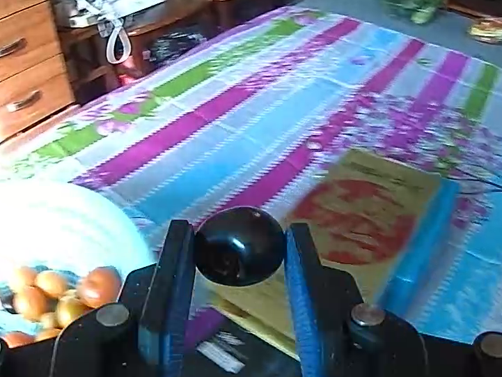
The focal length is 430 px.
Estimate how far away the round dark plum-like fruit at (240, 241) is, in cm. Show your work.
Real size ≈ 2.3 cm
Edges: (240, 206), (240, 287)
Apparent size = 287 - 206 = 81 px
Depth = focal length * real size / apparent size = 430 * 2.3 / 81 = 12.2 cm
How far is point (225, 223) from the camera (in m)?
0.12
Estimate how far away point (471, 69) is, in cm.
86.3
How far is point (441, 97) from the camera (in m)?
0.78
